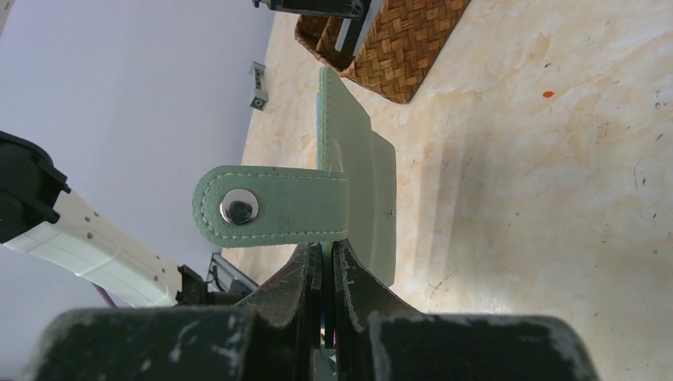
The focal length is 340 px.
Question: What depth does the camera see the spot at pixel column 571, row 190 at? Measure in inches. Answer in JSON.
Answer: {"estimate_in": 8.1}

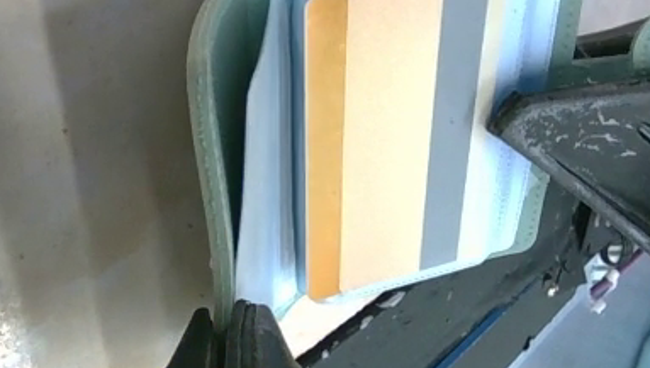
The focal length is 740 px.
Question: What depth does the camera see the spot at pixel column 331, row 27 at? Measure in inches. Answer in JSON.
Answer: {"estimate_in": 6.7}

